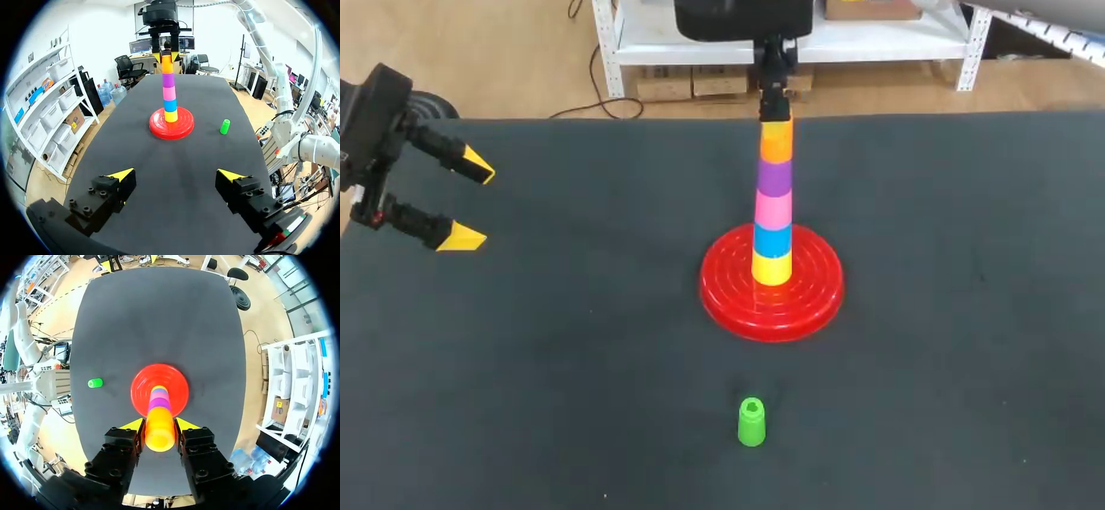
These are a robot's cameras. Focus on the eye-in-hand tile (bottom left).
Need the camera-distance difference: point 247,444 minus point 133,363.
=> About 758 mm further away.
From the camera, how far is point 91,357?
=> Roughly 331 mm.
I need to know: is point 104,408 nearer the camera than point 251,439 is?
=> Yep
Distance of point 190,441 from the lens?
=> I'd say 74 mm.
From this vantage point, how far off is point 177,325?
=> 327 mm or so.
